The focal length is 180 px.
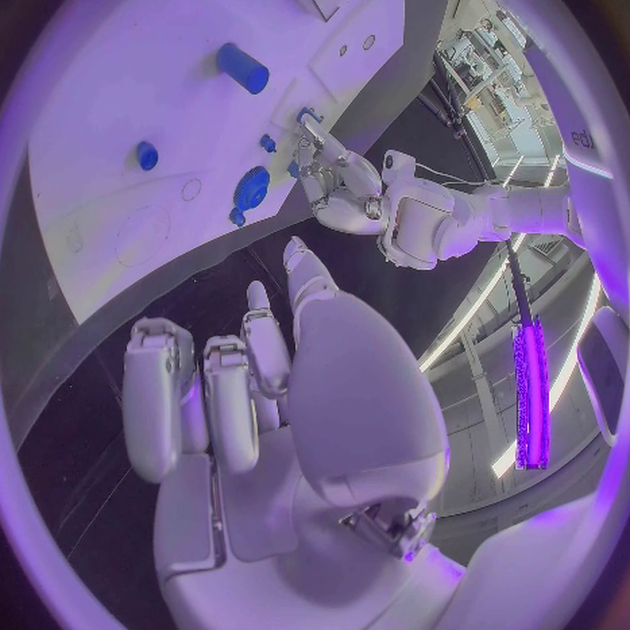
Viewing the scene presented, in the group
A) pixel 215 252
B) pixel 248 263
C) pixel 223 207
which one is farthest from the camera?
pixel 248 263

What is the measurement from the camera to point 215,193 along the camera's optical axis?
18.7 centimetres

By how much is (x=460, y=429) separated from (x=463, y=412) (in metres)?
0.223

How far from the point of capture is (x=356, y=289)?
43.36 inches

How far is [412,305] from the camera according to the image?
3.613 feet

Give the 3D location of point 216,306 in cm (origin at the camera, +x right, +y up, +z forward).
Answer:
(-45.3, 3.1, 76.5)

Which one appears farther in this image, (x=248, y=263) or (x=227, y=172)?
(x=248, y=263)

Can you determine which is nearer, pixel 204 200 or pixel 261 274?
pixel 204 200

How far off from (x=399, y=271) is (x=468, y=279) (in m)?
0.566

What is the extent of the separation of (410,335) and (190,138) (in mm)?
1335

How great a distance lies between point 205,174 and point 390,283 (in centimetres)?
109.1

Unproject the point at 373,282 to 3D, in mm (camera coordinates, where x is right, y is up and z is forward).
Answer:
(356, 159, 1080)

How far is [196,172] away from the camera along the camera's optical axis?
0.136 metres

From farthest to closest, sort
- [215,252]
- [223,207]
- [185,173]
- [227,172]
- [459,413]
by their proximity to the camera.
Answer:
[459,413] > [215,252] > [223,207] > [227,172] > [185,173]

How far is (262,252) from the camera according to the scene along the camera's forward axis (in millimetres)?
1027

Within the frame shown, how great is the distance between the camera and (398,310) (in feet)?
3.680

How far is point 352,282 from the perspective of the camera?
43.09 inches

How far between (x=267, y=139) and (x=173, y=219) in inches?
5.28

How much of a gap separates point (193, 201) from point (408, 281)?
1.148 m

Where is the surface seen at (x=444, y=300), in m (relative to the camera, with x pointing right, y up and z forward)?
(0.891, 0.083, 1.068)

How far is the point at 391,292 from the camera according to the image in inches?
42.81

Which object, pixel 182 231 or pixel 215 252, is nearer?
pixel 182 231

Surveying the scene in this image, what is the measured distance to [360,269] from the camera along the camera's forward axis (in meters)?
1.061
